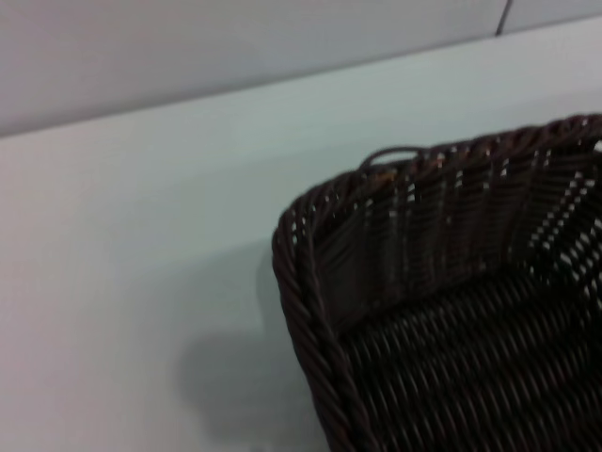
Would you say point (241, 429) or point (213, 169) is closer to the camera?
point (241, 429)

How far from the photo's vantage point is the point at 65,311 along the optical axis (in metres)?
0.378

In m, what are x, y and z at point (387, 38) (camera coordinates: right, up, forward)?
(0.079, 0.162, 0.491)

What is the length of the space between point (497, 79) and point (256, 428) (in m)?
0.346

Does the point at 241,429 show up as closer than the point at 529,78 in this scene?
Yes

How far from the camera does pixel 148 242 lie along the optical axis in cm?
40.5

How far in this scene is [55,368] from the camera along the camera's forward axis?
0.357 metres

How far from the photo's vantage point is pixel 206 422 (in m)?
0.339

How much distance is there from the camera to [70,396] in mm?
348

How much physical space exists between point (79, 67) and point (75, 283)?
0.516 feet

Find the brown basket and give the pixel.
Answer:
(452,312)

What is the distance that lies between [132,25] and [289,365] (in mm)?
256

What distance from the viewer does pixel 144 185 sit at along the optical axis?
43.0cm

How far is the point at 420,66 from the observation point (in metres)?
0.501

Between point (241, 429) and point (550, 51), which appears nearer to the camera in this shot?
point (241, 429)

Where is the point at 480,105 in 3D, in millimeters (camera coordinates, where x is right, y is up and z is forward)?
(150, 99, 467)

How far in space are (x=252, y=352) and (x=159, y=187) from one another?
0.148 metres

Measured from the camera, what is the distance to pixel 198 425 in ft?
1.106
